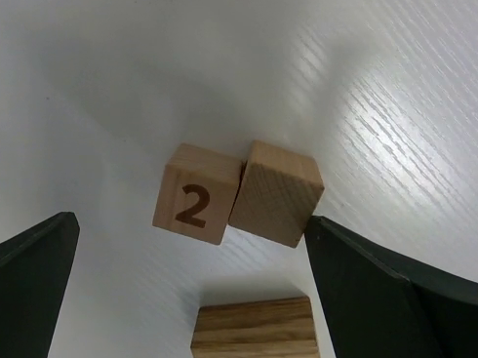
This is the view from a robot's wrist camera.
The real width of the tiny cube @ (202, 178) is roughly 3.0 centimetres.
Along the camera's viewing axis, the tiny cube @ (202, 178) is 15.3 centimetres out.
